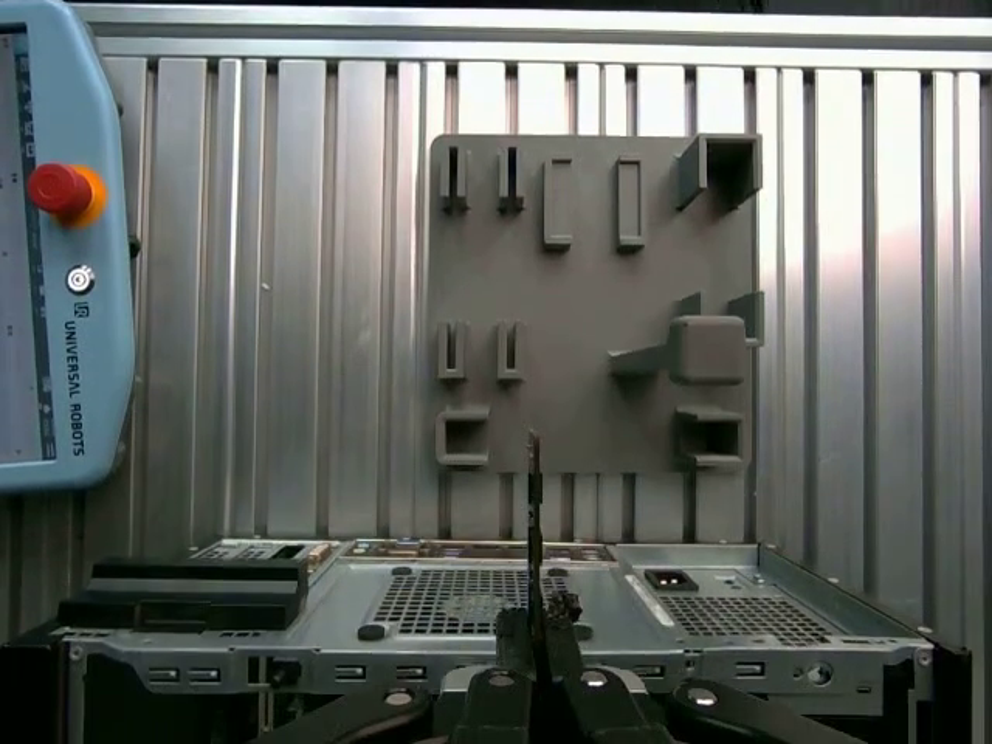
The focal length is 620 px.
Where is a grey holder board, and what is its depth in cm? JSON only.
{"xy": [569, 262], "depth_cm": 39.2}
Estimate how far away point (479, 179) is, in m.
0.394
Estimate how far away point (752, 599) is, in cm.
32.7
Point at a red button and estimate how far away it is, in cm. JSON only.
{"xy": [59, 189], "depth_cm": 33.8}
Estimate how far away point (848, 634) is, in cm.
27.7
